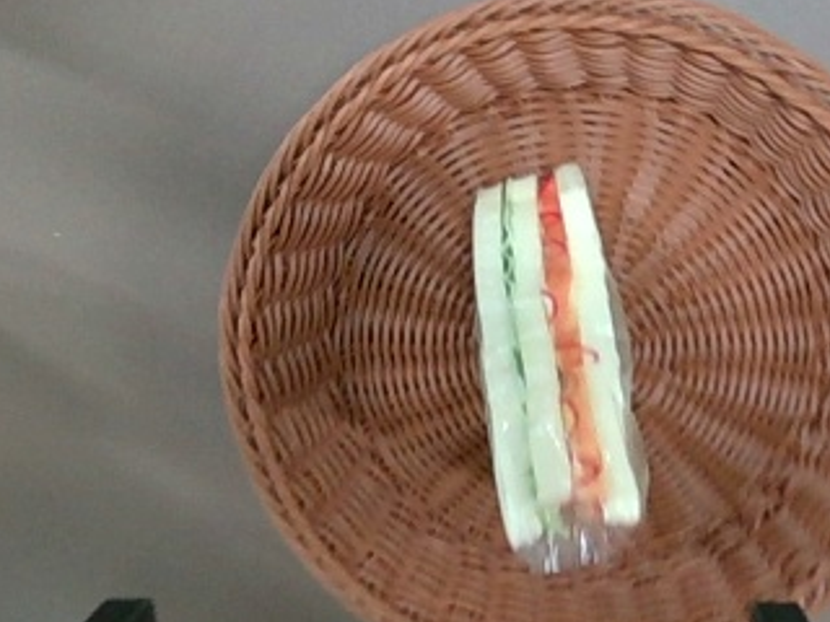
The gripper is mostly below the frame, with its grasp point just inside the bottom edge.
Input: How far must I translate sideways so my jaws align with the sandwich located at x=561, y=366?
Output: 2.2 centimeters right.
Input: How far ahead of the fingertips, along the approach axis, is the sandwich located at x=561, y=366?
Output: 20.0 centimeters.
